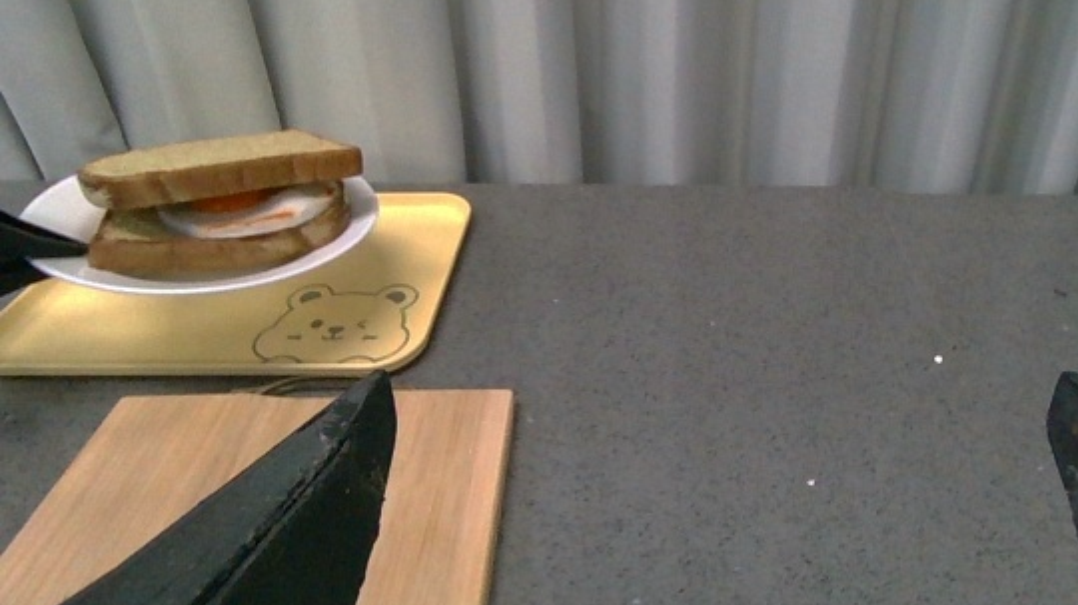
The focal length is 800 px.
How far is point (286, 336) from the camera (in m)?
0.553
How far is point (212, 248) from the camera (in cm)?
45.9
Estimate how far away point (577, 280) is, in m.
0.615
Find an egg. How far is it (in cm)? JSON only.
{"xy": [286, 208], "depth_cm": 49.6}
